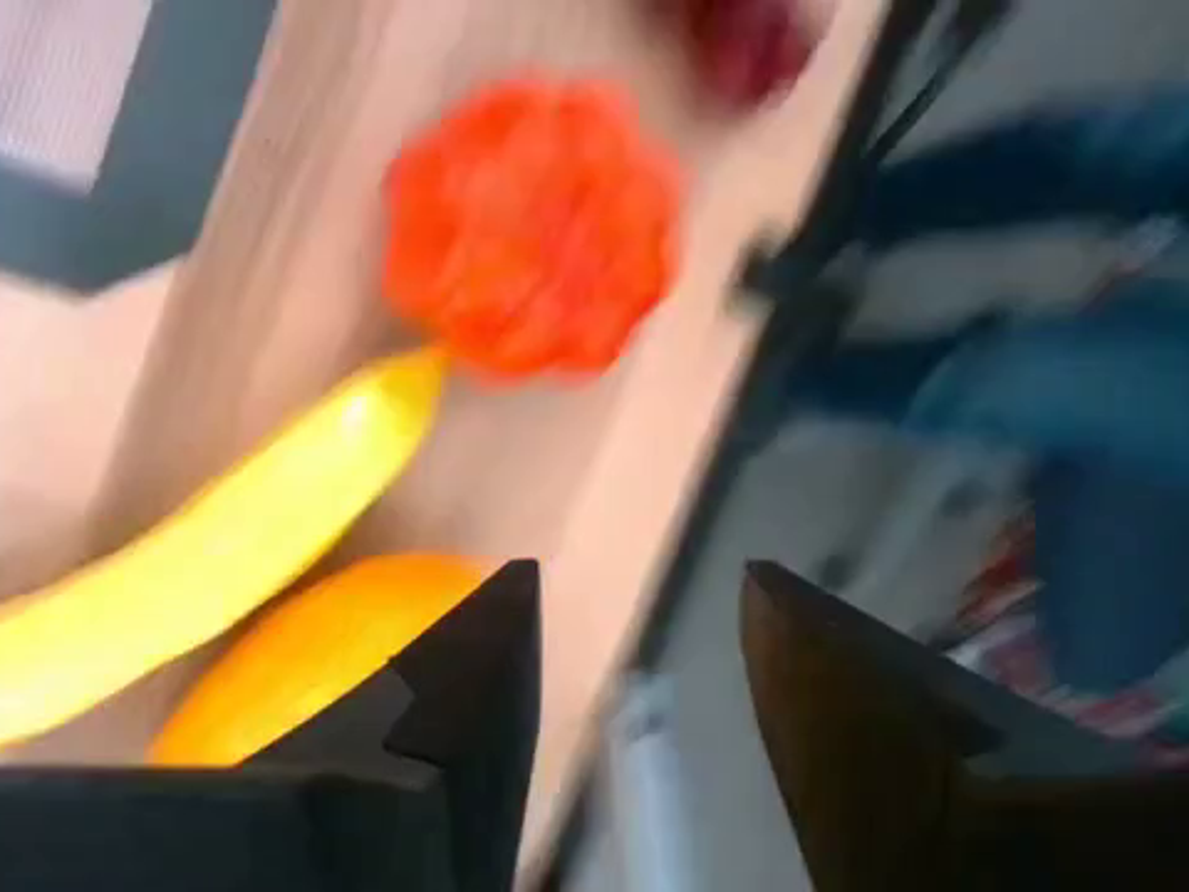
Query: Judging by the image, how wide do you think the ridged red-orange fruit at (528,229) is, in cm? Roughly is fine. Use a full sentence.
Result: A gripper closing on the ridged red-orange fruit at (528,229) needs an opening of about 7cm.
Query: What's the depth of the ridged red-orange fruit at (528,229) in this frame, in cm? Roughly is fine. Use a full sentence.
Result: The ridged red-orange fruit at (528,229) sits 19cm from the camera.
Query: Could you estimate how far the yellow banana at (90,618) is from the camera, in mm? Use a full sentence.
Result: The z-distance from the camera to the yellow banana at (90,618) is 179mm.
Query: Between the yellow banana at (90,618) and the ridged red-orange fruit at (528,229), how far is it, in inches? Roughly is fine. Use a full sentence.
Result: As the crow flies, the ridged red-orange fruit at (528,229) to the yellow banana at (90,618) is 5in.
